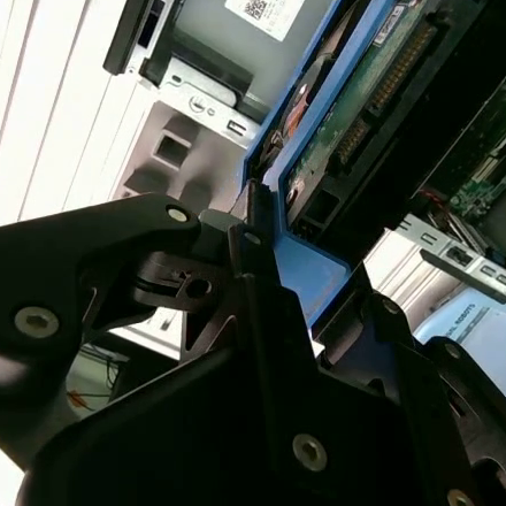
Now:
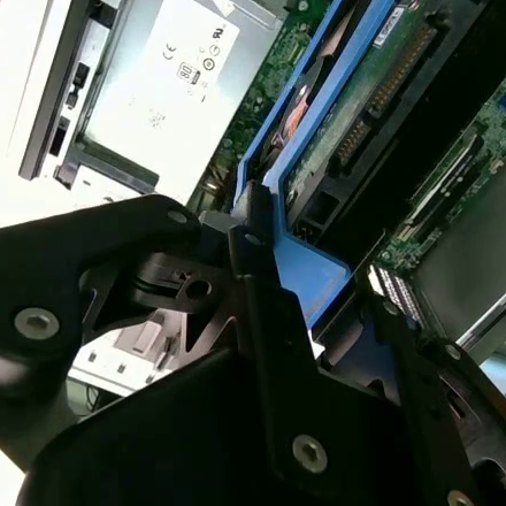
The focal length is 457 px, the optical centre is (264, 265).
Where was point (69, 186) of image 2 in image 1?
[157, 83]
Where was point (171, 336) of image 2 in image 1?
hidden
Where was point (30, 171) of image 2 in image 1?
[116, 63]
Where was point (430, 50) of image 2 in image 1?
moved
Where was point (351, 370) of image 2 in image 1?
on the gripper
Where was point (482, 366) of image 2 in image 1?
out of view
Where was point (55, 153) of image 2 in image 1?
[144, 44]
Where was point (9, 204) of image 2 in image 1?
[60, 141]
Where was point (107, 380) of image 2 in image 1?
[150, 337]
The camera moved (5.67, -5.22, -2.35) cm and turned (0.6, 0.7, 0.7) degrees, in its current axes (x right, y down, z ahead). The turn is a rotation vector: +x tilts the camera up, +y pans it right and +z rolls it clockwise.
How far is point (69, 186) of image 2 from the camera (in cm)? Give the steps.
In image 1: (157, 83)
Lens distortion: small
Corrected for the turn = (157, 83) rotated by (-0.6, -0.7, -0.7) degrees = (149, 89)
Parallax in y = 89 - 186 = -97 px
Pixels from centre = 89 - 265 = -176 px
Depth = (focal length · move down - pixels from centre · move ahead) / parallax = (457 · (-5.22) - (-176) · (-2.35)) / (-97) = (-2385.54 - 413.6) / (-97) = -2799.14 / (-97) = 28.9 cm
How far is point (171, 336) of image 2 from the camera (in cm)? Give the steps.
In image 1: hidden, so can't triangulate
Depth ≈ 55.2 cm
